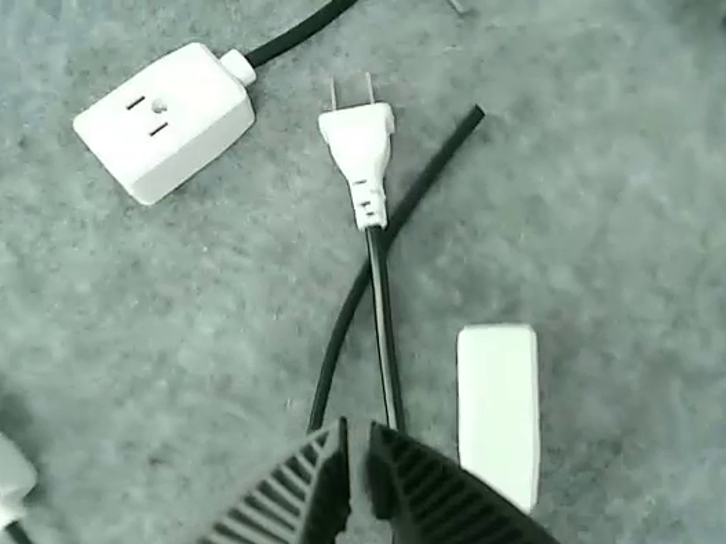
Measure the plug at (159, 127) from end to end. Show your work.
Real span: about 5.6 cm
Endpoints: (104, 167), (248, 64)
Span in pixels = sqrt((248 - 104)^2 + (167 - 64)^2) = 177 px
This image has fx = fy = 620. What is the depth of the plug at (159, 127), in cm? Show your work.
Depth = focal length * real span / span in pixels = 620 * 5.6 / 177 = 19.6 cm
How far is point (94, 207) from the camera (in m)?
0.214
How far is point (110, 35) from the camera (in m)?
0.224
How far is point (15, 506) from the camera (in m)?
0.189
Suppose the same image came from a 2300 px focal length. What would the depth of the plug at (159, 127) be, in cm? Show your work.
Depth = focal length * real span / span in pixels = 2300 * 5.6 / 177 = 72.8 cm
